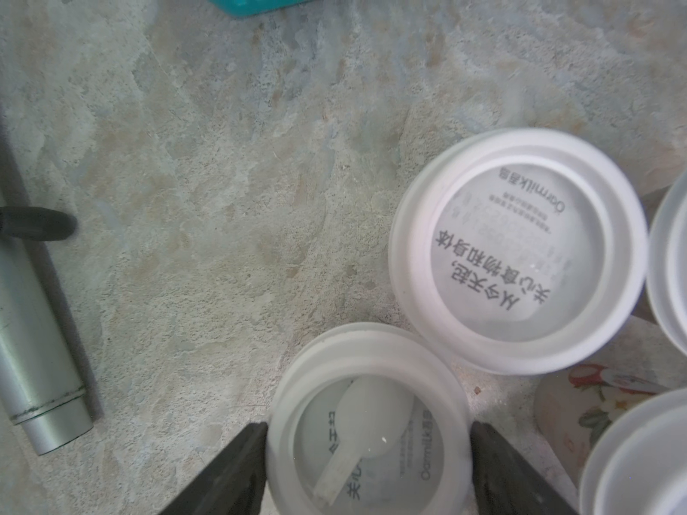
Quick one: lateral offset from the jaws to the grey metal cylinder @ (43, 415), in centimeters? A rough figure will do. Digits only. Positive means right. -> -18
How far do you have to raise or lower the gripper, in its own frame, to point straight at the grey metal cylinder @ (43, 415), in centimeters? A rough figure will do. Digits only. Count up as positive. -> -5
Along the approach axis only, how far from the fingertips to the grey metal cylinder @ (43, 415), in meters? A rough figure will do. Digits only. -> 0.04
